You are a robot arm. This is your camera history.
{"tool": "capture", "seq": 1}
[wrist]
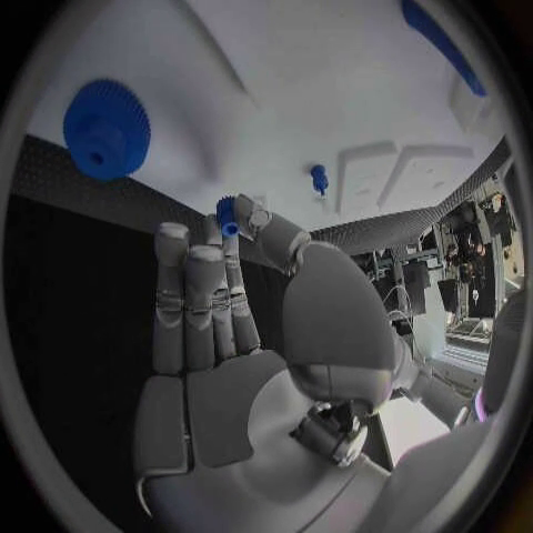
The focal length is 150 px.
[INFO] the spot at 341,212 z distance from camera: 7.6 inches
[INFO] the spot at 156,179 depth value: 4.1 inches
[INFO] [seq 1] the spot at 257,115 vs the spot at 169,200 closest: The spot at 257,115
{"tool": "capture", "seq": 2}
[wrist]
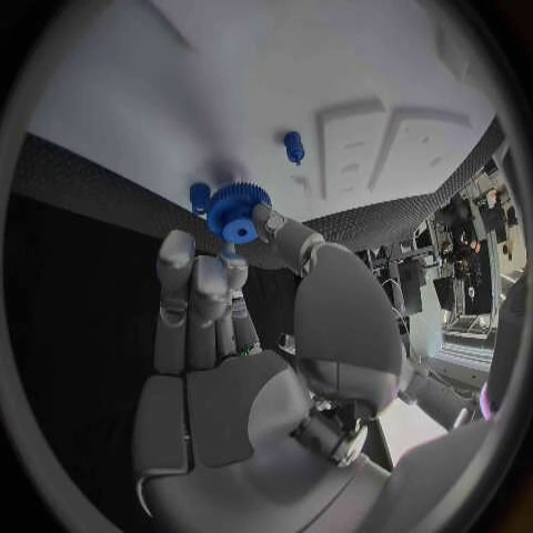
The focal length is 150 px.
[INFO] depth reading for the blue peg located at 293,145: 3.7 inches
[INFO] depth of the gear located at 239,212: 4.7 inches
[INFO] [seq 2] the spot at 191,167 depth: 4.4 inches
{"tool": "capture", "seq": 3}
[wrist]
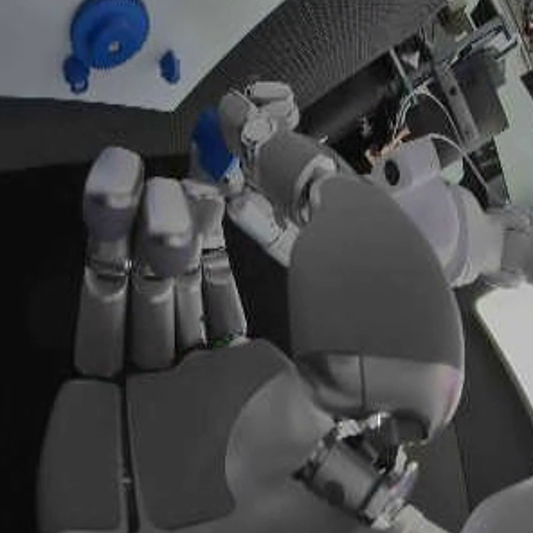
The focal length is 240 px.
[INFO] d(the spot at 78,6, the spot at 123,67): 3.1 inches
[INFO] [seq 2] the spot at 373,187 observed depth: 6.1 inches
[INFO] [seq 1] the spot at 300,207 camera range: 7.4 inches
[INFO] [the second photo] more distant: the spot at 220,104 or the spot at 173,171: The spot at 173,171
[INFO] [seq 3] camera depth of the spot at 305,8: 8.7 inches
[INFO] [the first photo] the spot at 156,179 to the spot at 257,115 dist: 3.8 inches
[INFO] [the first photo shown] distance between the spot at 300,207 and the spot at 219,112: 5.6 inches
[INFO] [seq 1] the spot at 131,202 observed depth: 4.9 inches
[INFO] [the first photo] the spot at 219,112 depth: 2.7 inches
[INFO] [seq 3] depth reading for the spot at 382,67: 44.6 inches
